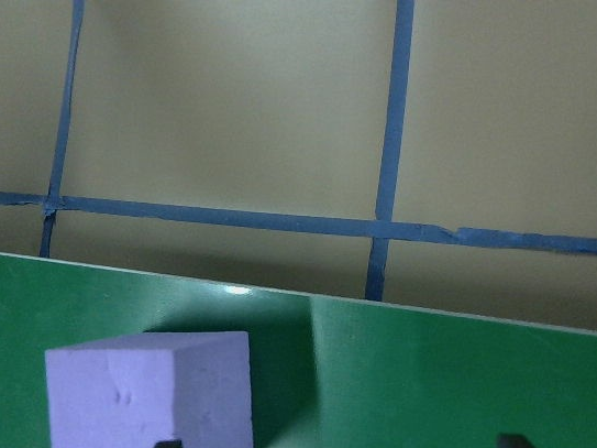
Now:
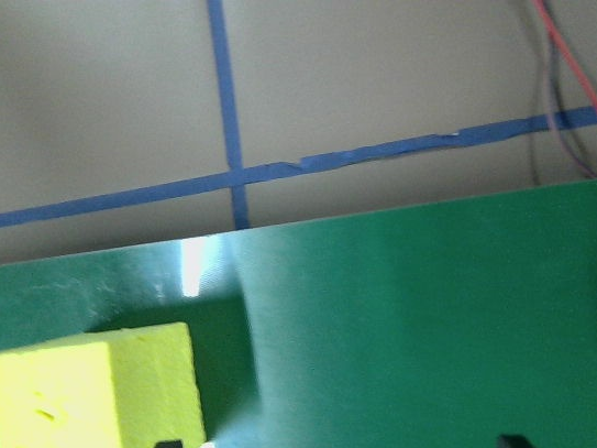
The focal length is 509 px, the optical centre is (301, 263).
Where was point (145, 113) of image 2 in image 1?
[297, 137]
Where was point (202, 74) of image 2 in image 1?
[370, 111]
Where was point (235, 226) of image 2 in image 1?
[367, 280]
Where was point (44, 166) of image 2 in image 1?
[175, 165]
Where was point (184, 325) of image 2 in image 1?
moved
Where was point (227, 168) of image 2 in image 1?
[373, 217]
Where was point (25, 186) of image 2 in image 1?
[151, 180]
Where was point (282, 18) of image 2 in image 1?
[474, 73]
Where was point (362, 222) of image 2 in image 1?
[550, 339]
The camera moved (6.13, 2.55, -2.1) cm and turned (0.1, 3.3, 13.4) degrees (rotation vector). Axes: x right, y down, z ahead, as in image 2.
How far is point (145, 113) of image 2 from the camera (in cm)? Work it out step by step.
Match in image 1: (297, 137)
Lens distortion: small
Without the rotation = (297, 137) rotated by (-0.1, -3.3, -13.4) degrees = (239, 145)
Disparity in x = 239 − 145 = 94 px
Pixels from centre = 239 − 301 = -62 px
Depth = (focal length × move right − pixels from centre × move ahead) ÷ disparity = (509 × 6.13 − (-62) × (-2.1)) ÷ 94 = (3120.17 − 130.2) ÷ 94 = 2989.97 ÷ 94 = 31.8 cm
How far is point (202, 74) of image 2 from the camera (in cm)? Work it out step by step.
Match in image 1: (370, 111)
Lens distortion: small
Without the rotation = (370, 111) rotated by (-0.1, -3.3, -13.4) degrees = (304, 104)
Disparity in x = 304 − 202 = 102 px
Pixels from centre = 304 − 301 = 3 px
Depth = (focal length × move right − pixels from centre × move ahead) ÷ disparity = (509 × 6.13 − 3 × (-2.1)) ÷ 102 = (3120.17 − (-6.3)) ÷ 102 = 3126.47 ÷ 102 = 30.7 cm
